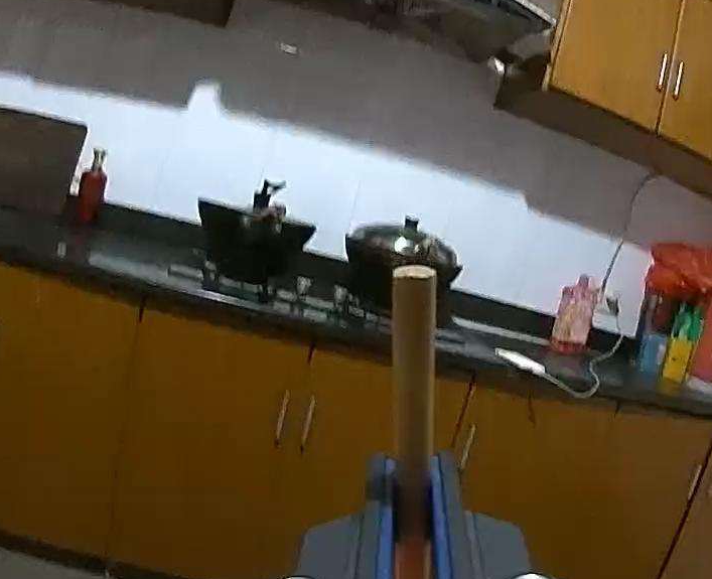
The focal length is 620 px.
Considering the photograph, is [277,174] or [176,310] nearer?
[176,310]

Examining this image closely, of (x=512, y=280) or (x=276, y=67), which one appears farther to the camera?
(x=512, y=280)

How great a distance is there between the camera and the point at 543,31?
1.464 metres

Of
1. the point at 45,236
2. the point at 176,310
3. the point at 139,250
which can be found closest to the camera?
the point at 176,310

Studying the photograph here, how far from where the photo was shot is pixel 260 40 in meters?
1.766

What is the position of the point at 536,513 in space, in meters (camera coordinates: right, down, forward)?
(0.453, 0.568, 1.456)

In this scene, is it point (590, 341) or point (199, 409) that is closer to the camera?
point (199, 409)

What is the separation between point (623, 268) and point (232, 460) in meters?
1.469

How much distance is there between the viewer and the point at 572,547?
148.9 cm

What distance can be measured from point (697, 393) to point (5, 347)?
1.850 metres

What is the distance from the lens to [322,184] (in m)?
1.839

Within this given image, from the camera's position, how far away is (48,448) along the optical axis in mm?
1261

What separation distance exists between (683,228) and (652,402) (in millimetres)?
892

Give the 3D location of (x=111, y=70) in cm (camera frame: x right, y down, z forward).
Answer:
(-75.5, -66.9, 171.0)

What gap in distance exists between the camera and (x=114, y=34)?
169.7 centimetres

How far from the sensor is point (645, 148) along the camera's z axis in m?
1.769

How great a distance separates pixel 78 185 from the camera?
1.711 metres

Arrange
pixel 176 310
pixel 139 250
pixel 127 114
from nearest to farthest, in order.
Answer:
pixel 176 310 < pixel 139 250 < pixel 127 114

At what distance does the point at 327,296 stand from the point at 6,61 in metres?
1.297

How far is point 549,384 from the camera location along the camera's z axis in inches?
55.61

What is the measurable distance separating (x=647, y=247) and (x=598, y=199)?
264 millimetres

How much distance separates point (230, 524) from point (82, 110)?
1.267 m

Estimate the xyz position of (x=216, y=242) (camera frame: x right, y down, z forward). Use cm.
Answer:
(-35.2, -12.0, 152.8)
